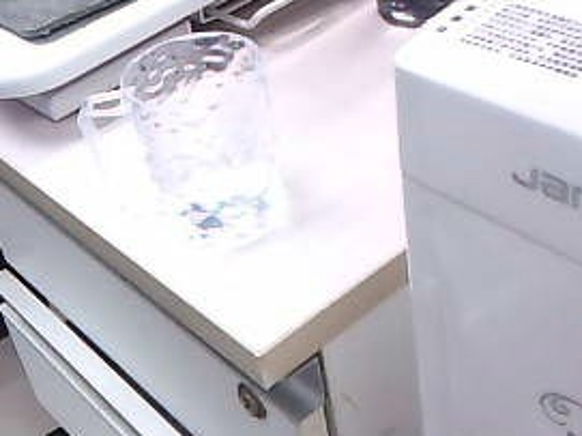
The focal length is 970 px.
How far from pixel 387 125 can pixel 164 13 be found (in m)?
0.179

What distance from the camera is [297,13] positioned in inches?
29.88

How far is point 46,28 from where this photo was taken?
64.8 cm

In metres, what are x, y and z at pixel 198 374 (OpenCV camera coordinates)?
(-0.057, 0.097, 0.608)

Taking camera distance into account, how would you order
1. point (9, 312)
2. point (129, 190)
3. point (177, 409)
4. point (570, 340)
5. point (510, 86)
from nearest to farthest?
point (510, 86) < point (570, 340) < point (129, 190) < point (177, 409) < point (9, 312)

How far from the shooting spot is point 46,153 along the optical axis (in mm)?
653

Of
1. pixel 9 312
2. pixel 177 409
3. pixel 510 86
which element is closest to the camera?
pixel 510 86

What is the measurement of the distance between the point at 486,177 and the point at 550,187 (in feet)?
0.071

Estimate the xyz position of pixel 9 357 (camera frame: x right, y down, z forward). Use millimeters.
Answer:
(-463, 231, 1585)

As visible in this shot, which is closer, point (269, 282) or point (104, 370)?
point (269, 282)

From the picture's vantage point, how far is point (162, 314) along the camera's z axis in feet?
1.971

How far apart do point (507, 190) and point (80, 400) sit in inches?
23.68

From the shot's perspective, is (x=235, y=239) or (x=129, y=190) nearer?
(x=235, y=239)

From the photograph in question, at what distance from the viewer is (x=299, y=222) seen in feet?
1.831

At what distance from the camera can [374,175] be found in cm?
58.3

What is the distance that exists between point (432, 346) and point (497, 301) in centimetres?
4.9

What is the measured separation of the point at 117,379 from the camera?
2.462ft

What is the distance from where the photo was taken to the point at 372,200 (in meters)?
0.565

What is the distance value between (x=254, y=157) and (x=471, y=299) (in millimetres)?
240

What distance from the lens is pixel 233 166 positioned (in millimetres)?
531

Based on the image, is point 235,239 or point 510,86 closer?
point 510,86

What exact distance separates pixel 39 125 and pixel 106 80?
0.059 m

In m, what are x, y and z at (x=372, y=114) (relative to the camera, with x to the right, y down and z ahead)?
(0.052, -0.066, 0.633)
